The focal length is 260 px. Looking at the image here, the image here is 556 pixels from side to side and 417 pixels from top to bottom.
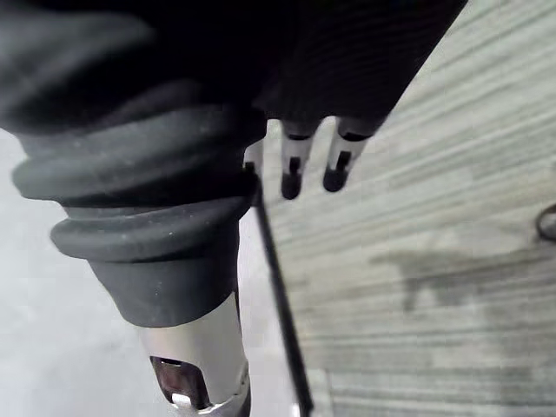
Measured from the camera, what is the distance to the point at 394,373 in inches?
20.21

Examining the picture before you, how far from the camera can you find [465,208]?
460mm

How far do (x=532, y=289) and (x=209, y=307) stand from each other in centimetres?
54.0

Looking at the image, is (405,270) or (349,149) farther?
(405,270)

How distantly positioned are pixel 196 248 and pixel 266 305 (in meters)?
0.561

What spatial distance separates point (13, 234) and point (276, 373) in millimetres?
516

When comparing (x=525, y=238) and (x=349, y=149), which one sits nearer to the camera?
(x=349, y=149)

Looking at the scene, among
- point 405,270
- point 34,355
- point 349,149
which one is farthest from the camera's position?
point 405,270

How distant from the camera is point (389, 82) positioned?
0.260 ft

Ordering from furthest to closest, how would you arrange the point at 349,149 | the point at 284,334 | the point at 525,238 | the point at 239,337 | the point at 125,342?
the point at 284,334, the point at 525,238, the point at 125,342, the point at 349,149, the point at 239,337

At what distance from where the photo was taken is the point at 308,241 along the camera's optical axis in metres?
0.628

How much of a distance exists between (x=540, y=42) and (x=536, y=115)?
12.0 cm

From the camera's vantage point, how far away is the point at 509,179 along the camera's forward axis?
42.7cm

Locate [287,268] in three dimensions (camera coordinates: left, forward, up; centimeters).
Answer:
(-4.0, 65.7, -12.8)

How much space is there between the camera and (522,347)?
409 millimetres

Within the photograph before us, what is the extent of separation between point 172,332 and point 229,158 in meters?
0.068

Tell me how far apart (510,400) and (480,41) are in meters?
0.610

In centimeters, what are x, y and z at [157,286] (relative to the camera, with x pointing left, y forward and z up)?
(3.6, 8.2, -2.2)

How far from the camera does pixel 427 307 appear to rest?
48.7 centimetres

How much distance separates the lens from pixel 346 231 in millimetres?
579

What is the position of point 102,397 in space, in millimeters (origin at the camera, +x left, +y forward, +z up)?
(205, 312, -219)

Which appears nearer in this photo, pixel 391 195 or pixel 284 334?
pixel 391 195

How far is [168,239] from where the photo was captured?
2.82 inches
